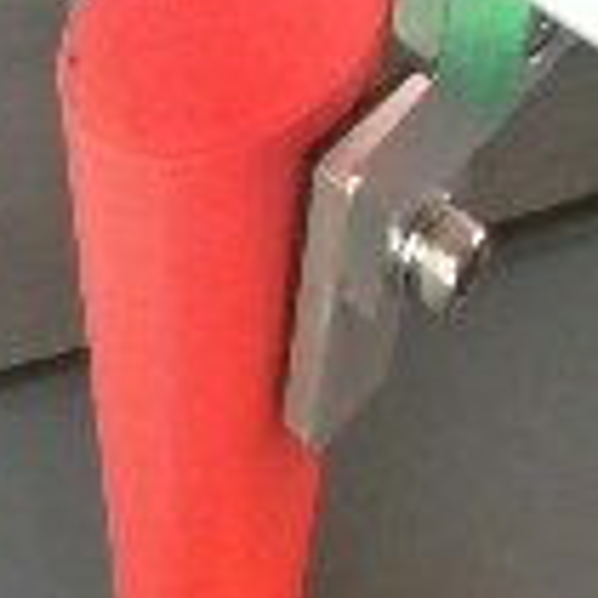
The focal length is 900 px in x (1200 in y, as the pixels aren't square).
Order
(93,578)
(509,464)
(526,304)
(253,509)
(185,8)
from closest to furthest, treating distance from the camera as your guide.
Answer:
1. (185,8)
2. (253,509)
3. (93,578)
4. (509,464)
5. (526,304)

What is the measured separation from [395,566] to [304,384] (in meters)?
0.13

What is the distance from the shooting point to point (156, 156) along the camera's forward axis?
0.373 feet

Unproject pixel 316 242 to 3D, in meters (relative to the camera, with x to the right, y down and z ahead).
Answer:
(0.002, -0.005, 0.123)

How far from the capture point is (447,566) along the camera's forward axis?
253 mm

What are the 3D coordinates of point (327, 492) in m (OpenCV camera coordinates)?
(0.008, 0.043, 0.264)

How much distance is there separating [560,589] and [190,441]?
0.15 m

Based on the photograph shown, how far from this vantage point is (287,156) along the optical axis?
0.12 m

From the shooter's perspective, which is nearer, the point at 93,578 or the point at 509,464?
the point at 93,578

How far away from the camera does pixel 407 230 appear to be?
0.392ft

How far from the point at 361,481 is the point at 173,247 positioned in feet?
0.52

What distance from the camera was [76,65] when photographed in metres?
0.12

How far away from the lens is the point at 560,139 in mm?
325

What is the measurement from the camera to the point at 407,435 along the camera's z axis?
0.28 meters

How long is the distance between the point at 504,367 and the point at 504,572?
0.06 meters

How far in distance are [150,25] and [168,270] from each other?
25 mm

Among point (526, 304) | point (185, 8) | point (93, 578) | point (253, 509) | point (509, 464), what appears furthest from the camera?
point (526, 304)

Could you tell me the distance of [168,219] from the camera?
0.387ft

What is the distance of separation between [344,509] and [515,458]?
0.177 ft

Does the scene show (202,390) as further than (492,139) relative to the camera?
No

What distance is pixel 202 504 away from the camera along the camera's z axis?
150 mm

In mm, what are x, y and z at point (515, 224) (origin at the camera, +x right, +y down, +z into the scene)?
(75, -18, 331)

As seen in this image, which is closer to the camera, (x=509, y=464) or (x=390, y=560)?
(x=390, y=560)
